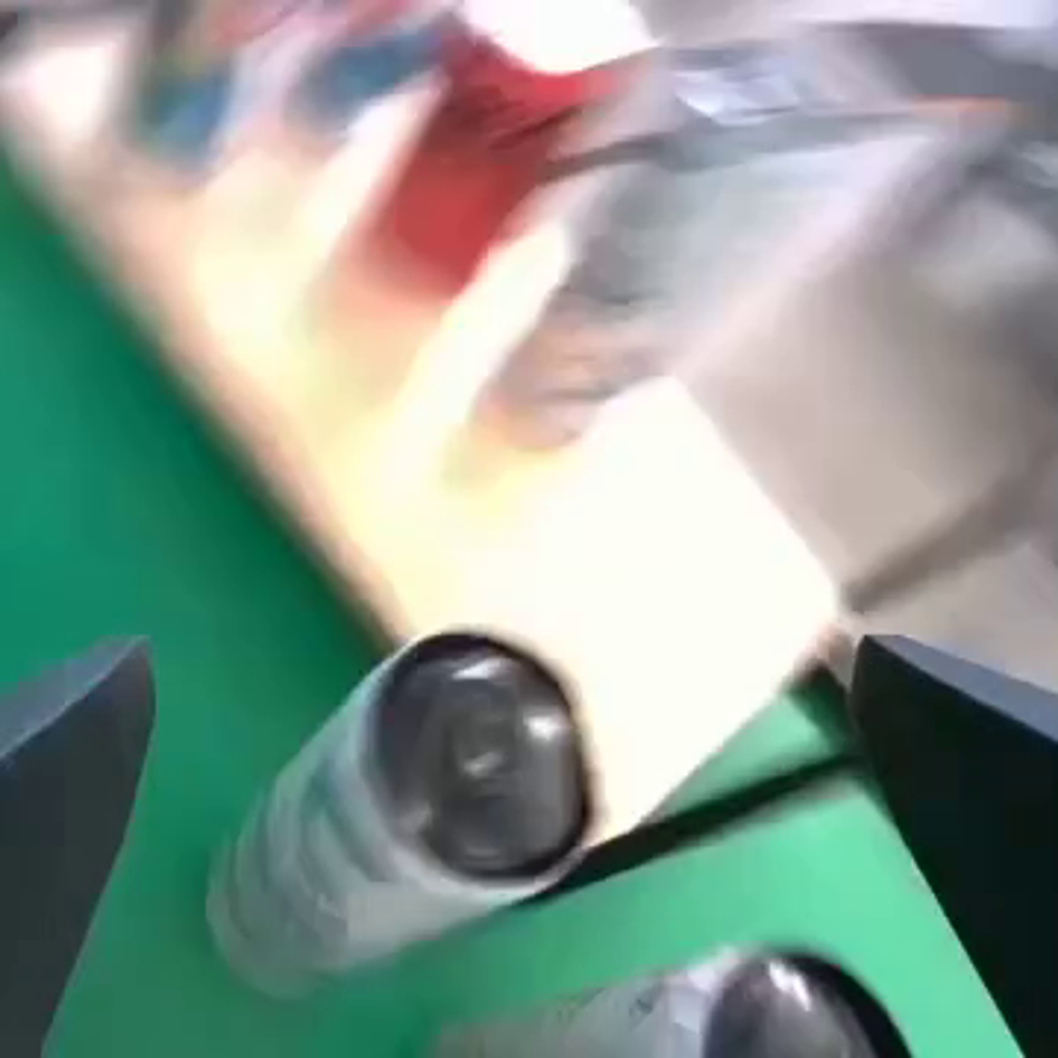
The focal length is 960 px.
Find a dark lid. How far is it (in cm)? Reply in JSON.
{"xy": [477, 724], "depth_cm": 19.9}
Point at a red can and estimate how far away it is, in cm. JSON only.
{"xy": [536, 57], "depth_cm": 32.6}
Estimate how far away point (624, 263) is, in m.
0.331
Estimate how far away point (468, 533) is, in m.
0.364
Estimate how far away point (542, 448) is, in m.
0.403
